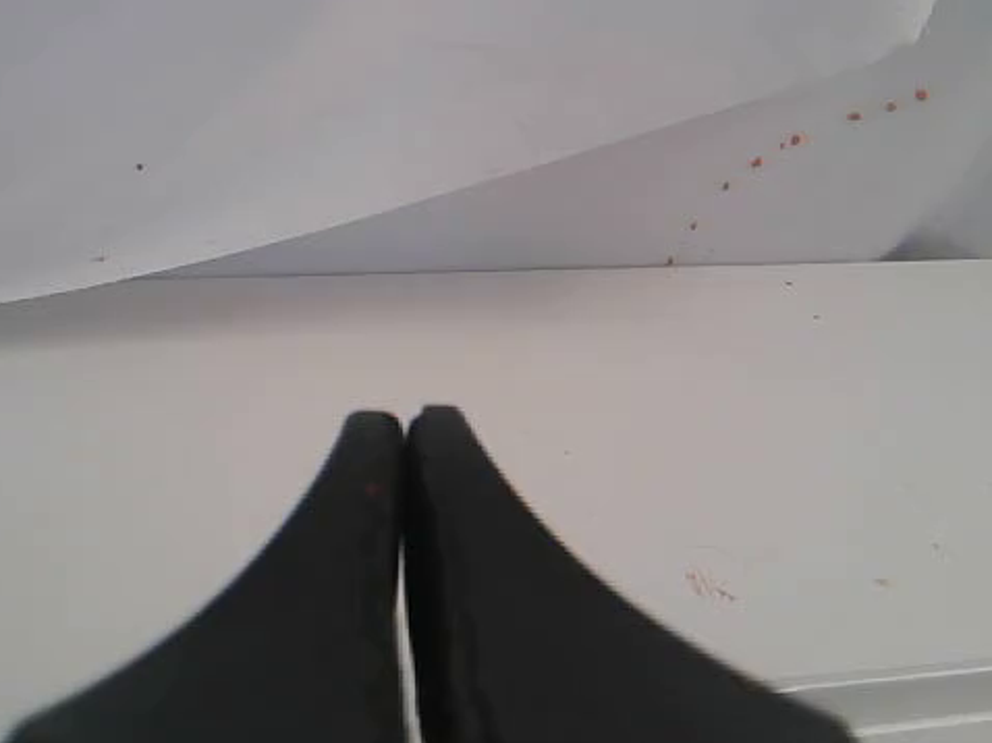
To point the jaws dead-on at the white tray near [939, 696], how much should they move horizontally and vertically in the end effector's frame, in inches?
It's 7.8 inches to the right and 8.4 inches down.
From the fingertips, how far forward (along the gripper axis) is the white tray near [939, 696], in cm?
Approx. 19.6 centimetres.
